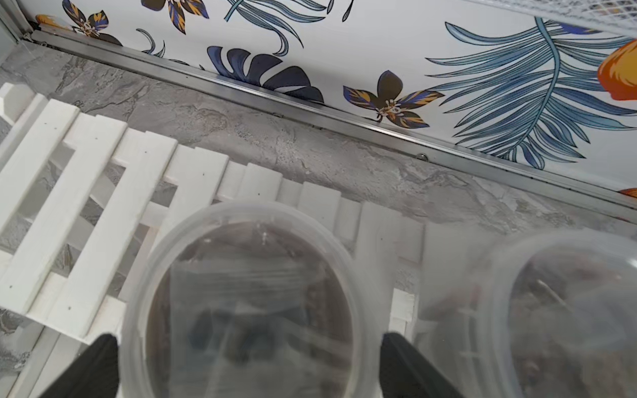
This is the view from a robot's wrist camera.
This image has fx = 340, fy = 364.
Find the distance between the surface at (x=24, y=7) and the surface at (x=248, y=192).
0.657 metres
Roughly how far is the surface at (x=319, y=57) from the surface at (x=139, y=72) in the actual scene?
0.303 metres
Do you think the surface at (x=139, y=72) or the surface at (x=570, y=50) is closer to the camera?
the surface at (x=570, y=50)
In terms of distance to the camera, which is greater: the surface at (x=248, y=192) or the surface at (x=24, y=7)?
the surface at (x=24, y=7)
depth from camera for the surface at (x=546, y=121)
0.495 metres
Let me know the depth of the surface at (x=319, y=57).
0.483 metres
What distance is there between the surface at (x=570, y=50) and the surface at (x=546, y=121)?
0.110 metres
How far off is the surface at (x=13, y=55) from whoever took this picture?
0.471 metres
